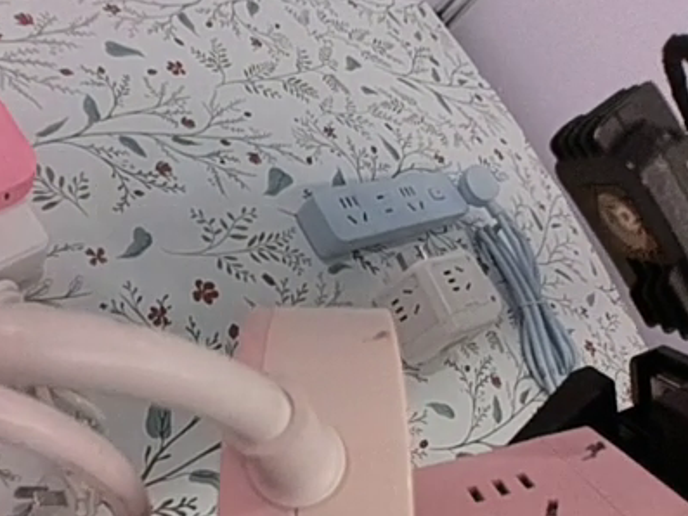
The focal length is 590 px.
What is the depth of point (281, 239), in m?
0.41
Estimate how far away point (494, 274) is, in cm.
52.5
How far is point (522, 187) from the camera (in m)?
0.65
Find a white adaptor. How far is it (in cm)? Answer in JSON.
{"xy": [442, 300], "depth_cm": 37.9}
